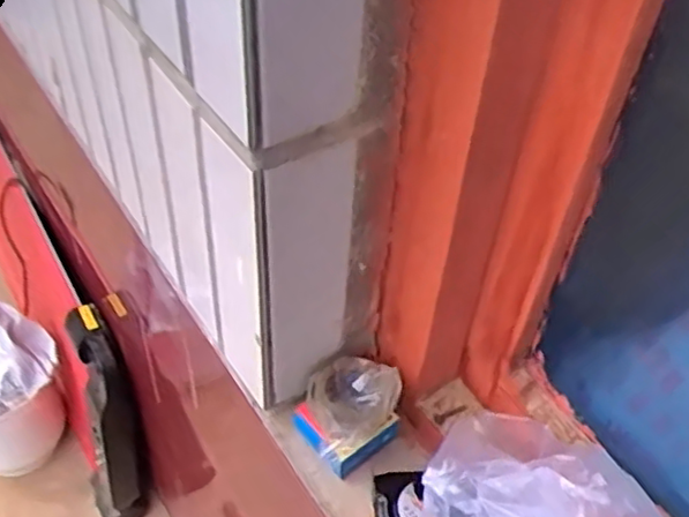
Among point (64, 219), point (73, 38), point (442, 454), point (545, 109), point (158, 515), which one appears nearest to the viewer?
point (545, 109)

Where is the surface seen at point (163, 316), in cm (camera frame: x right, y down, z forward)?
(-43.5, 14.0, 177.3)

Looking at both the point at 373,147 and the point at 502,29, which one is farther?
the point at 373,147

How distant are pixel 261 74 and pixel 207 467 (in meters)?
1.428

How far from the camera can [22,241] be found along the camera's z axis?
5.680ft

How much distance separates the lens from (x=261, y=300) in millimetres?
476

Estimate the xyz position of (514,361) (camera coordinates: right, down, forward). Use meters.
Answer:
(0.117, 0.071, 0.516)

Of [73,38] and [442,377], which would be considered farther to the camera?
[73,38]

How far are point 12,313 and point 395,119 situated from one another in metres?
1.391

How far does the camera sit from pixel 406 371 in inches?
22.31

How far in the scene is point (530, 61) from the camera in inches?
14.31

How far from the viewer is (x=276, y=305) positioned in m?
0.486

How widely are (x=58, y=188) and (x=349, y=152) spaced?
147.3cm

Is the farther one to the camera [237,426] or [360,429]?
[237,426]

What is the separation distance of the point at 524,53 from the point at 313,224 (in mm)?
154

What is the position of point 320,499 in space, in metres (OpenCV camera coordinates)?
(-0.018, 0.177, 0.546)

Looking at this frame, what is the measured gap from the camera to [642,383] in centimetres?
49.0

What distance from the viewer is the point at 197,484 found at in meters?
1.658

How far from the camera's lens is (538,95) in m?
0.382

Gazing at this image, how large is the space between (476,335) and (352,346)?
0.100 m

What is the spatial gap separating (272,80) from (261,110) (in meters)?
0.016

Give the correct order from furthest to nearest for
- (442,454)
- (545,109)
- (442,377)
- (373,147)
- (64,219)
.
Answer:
(64,219) > (442,377) > (442,454) > (373,147) > (545,109)

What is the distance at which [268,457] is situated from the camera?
1.941 meters
